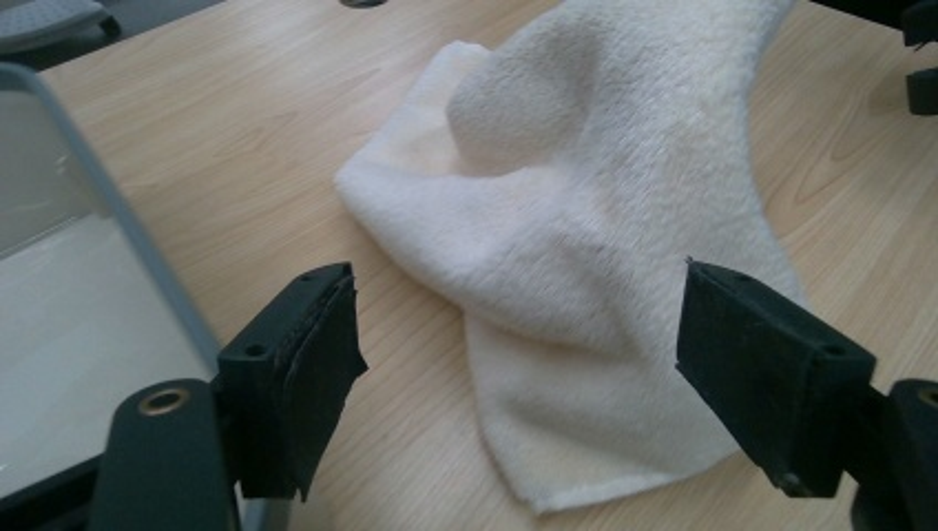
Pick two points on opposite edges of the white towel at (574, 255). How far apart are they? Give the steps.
True size ≈ 14.6 cm
Edge pixels: (398, 264), (776, 245)
Size in pixels = sqrt((776 - 398)^2 + (264 - 245)^2) = 378 px
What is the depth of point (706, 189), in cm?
15.3
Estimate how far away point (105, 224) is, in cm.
26.7
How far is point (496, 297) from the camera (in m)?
0.18
